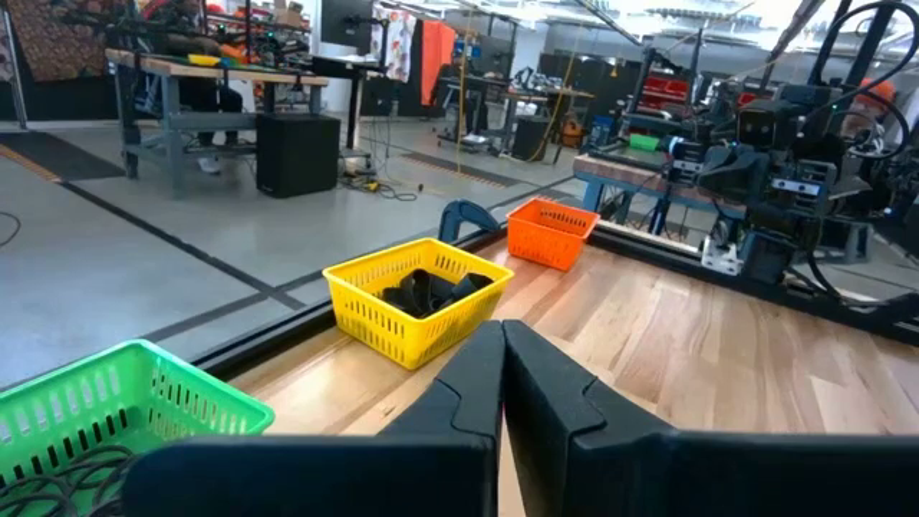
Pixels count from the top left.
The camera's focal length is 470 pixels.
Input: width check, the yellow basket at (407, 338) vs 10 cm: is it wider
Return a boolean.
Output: True
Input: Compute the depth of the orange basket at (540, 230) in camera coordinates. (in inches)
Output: In this image, the depth of the orange basket at (540, 230) is roughly 24.7 in.
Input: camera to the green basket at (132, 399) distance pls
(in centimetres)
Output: The camera sees the green basket at (132, 399) at a depth of 27.5 cm.
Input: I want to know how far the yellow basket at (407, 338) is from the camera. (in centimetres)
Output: The z-distance from the camera to the yellow basket at (407, 338) is 36.2 cm.
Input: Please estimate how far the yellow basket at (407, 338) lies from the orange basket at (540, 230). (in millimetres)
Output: The yellow basket at (407, 338) and the orange basket at (540, 230) are 320 mm apart.
